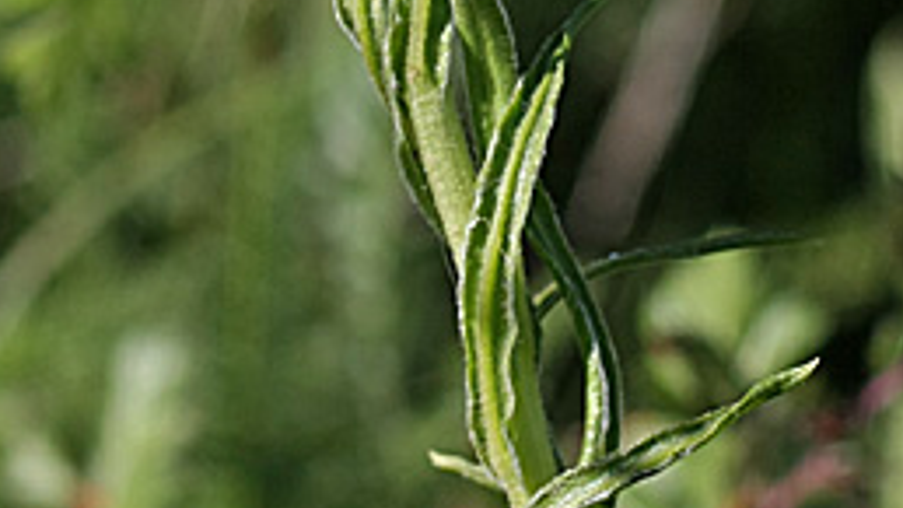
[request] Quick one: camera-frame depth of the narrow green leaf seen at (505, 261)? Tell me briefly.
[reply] 36.0 cm or so.
